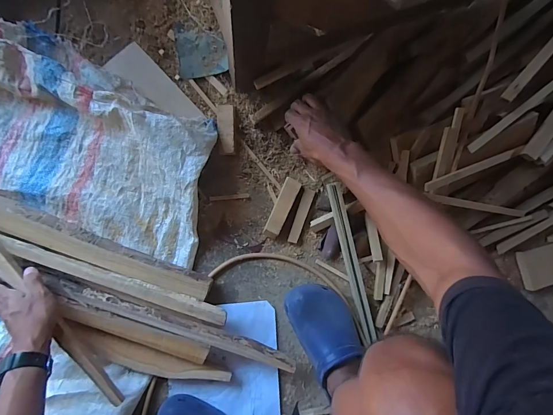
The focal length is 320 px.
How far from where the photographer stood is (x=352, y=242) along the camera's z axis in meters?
0.604

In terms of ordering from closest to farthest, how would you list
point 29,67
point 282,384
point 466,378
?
point 466,378 < point 29,67 < point 282,384

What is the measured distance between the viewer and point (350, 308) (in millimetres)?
640

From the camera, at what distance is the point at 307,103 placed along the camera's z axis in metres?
0.547

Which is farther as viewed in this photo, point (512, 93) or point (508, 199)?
point (508, 199)

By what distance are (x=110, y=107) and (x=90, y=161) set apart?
12.2 centimetres

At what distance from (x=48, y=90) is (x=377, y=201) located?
541 mm

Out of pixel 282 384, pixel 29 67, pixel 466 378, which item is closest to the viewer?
pixel 466 378

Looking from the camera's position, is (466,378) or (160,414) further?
(160,414)

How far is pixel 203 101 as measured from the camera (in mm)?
625

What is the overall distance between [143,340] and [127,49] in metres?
0.533

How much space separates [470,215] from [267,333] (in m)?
0.462

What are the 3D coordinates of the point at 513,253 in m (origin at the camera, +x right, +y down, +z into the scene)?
(0.504, 0.098, 0.677)

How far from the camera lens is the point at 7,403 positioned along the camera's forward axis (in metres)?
0.392

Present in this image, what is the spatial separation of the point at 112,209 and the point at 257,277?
294 mm

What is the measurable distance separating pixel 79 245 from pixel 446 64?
0.760 meters

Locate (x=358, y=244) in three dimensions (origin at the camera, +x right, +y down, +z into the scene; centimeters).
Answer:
(16.1, 7.2, 63.0)

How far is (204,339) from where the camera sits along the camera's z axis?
55.9 cm

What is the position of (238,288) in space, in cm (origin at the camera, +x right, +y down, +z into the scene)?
(-7.3, 15.7, 62.9)

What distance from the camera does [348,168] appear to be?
1.490 feet

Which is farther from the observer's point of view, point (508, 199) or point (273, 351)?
point (508, 199)

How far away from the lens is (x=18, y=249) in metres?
0.541

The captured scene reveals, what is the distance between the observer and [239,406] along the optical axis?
2.035 ft
